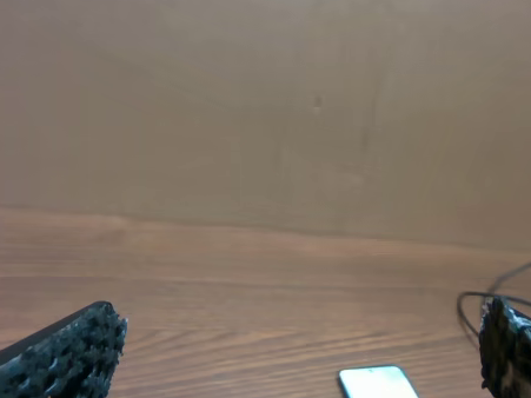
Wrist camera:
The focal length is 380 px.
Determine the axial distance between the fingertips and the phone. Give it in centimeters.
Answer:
19.5
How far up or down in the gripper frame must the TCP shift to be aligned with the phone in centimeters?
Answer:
28.1 down
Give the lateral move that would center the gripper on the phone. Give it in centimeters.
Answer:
7.6 to the right
